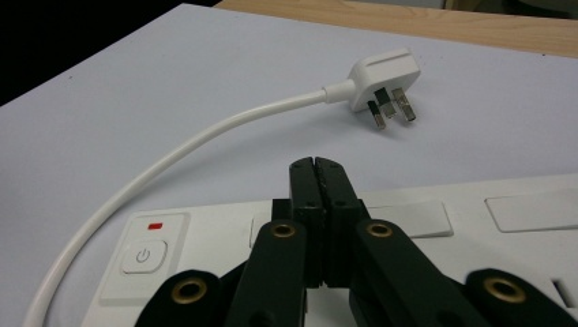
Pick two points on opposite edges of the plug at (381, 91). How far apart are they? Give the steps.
Actual size: about 3.6 cm
Opposite edges: (350, 100), (411, 83)
Size in pixels = sqrt((411 - 350)^2 + (100 - 83)^2) = 63 px
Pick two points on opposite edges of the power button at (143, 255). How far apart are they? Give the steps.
Actual size: about 1.3 cm
Opposite edges: (143, 241), (143, 273)
Size in pixels = 273 - 241 = 32 px
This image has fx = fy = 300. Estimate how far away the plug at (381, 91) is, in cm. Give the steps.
Distance = focal length * actual size / size in pixels = 300 * 3.6 / 63 = 17.1 cm
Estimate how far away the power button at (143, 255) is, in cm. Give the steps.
Distance = focal length * actual size / size in pixels = 300 * 1.3 / 32 = 12.2 cm
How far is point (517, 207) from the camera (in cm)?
10.1
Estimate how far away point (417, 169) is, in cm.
15.1
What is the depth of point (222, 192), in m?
0.166
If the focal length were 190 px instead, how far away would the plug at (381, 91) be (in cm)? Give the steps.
Distance = focal length * actual size / size in pixels = 190 * 3.6 / 63 = 10.9 cm
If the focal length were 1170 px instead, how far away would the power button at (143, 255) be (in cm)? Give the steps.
Distance = focal length * actual size / size in pixels = 1170 * 1.3 / 32 = 47.5 cm
